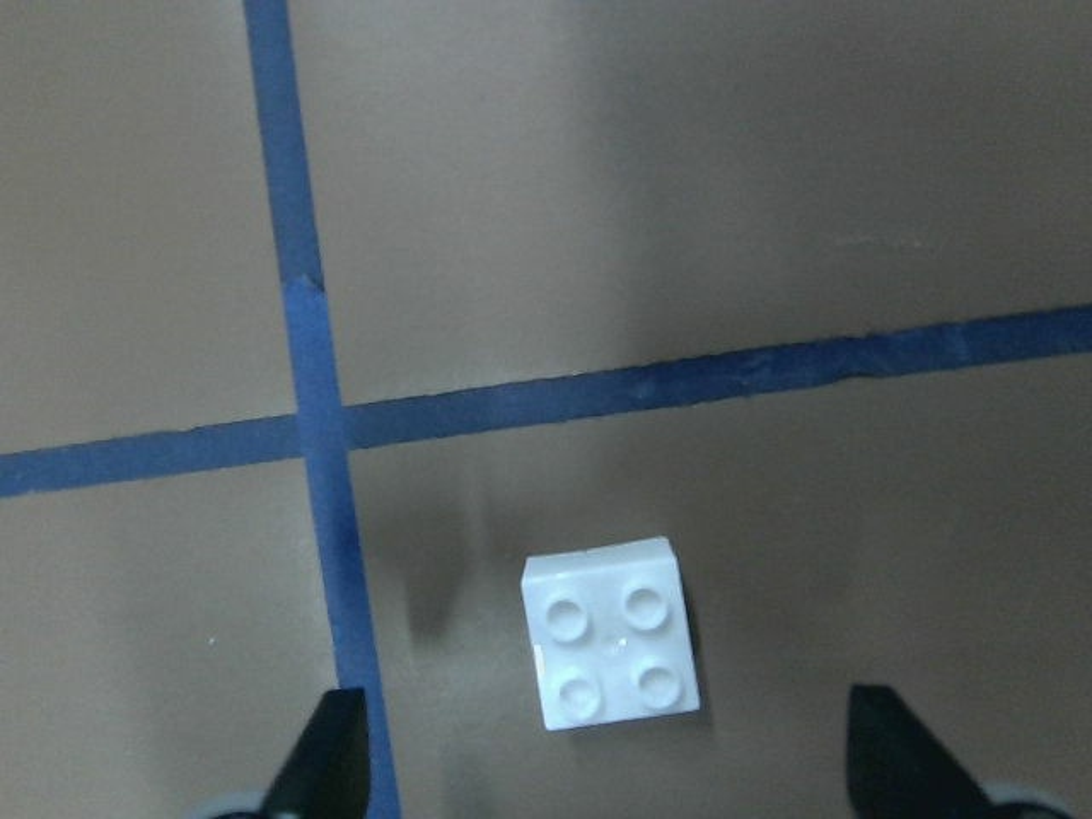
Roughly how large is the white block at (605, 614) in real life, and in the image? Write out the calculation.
True span ≈ 3.5 cm
Endpoints: (596, 550), (622, 719)
Span in the image = √((622 - 596)² + (719 - 550)²) = 171 px
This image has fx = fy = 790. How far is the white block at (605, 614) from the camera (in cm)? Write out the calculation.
Depth = focal length × true span / span in the image = 790 × 3.5 / 171 = 16.2 cm
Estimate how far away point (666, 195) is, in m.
0.18
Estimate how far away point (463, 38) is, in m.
0.18
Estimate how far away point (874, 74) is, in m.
0.18
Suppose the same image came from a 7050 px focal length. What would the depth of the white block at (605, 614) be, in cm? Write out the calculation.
Depth = focal length × true span / span in the image = 7050 × 3.5 / 171 = 144.3 cm
